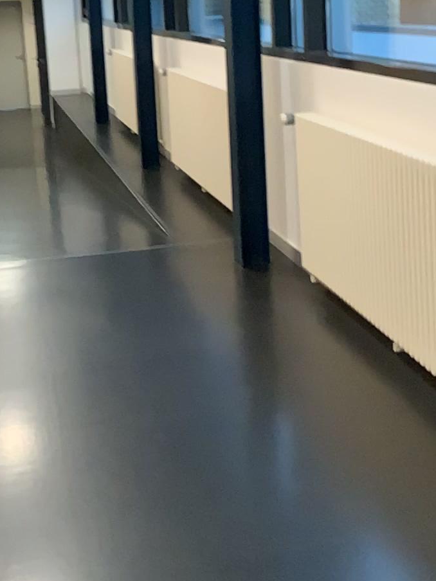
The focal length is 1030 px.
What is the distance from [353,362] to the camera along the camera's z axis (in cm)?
396

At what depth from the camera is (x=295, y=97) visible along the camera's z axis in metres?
4.88

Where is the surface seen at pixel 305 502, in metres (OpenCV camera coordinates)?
(0.24, 0.58, 2.96)

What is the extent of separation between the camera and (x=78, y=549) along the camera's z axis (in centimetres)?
277

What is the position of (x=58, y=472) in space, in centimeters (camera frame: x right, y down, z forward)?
(-48, 55, 320)

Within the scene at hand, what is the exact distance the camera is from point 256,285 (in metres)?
4.92

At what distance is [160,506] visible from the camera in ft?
9.78

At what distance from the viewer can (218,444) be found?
335cm

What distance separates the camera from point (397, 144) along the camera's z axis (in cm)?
360

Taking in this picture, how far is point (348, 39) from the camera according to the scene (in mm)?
4743

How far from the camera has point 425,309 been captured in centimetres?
355
